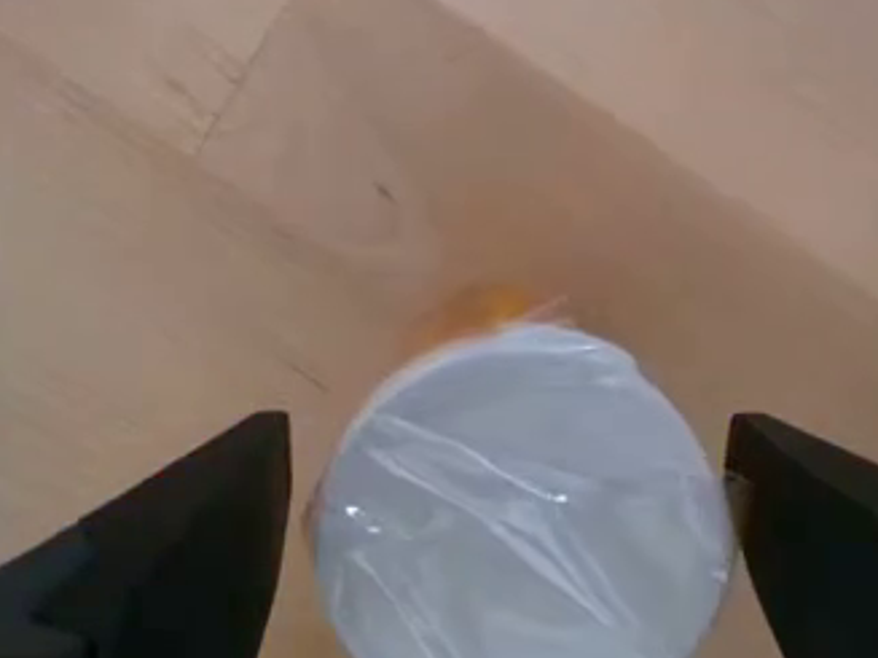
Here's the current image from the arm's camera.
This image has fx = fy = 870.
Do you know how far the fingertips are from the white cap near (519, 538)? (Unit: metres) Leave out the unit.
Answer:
0.018
